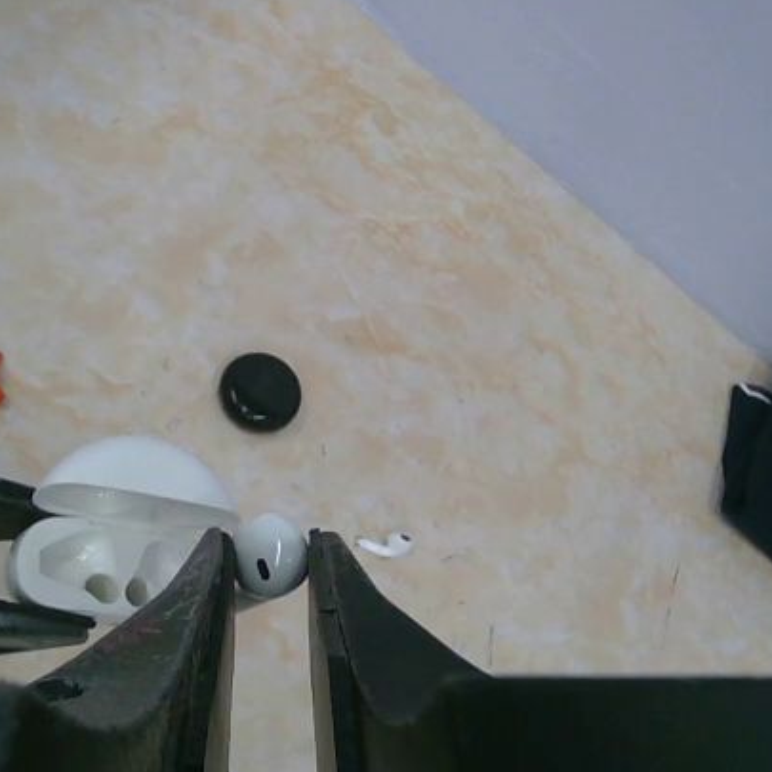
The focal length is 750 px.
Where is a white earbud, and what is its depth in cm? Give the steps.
Location: (271, 549)
Endpoints: (265, 515), (277, 597)
Apparent size = √((277 − 265)² + (597 − 515)²) = 83 px
Physical size ≈ 1.5 cm
Distance = focal length × physical size ÷ apparent size = 750 × 1.5 ÷ 83 = 13.6 cm
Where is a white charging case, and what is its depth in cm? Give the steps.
Location: (132, 502)
Endpoints: (27, 602), (190, 456)
Apparent size = √((190 − 27)² + (602 − 456)²) = 219 px
Physical size ≈ 4.7 cm
Distance = focal length × physical size ÷ apparent size = 750 × 4.7 ÷ 219 = 16.1 cm
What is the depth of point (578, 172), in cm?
60.5
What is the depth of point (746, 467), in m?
0.546
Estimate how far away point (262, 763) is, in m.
0.375
